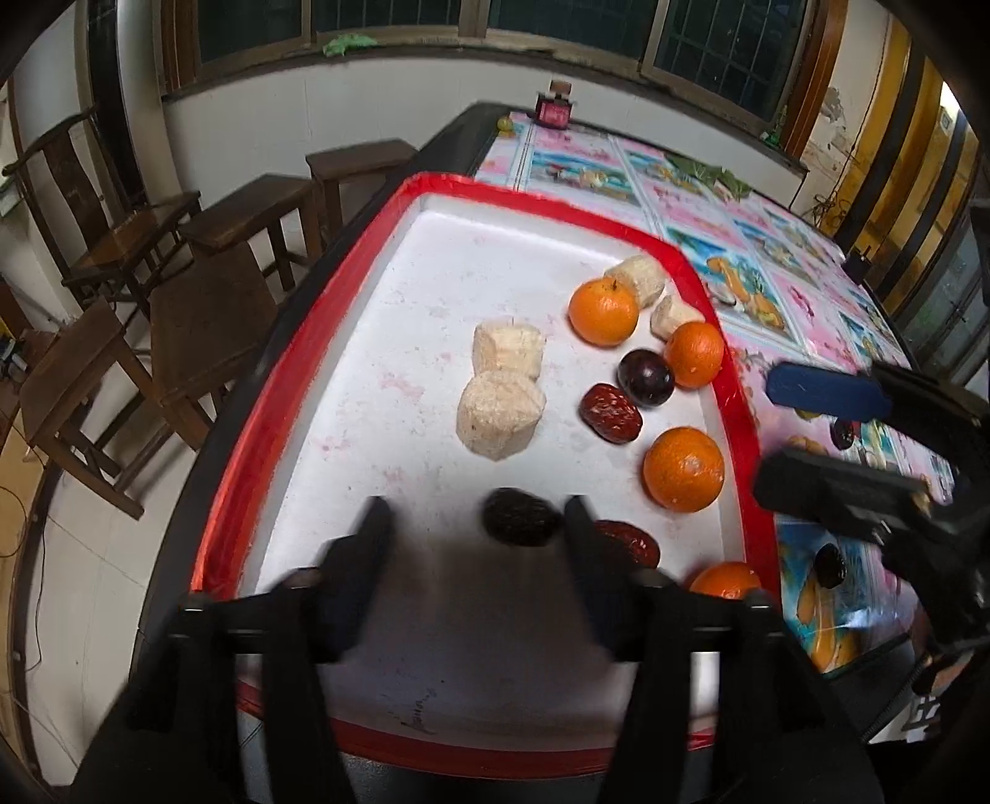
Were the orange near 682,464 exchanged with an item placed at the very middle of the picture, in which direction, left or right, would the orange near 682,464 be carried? Left.
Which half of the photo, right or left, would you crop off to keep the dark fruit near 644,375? Left.
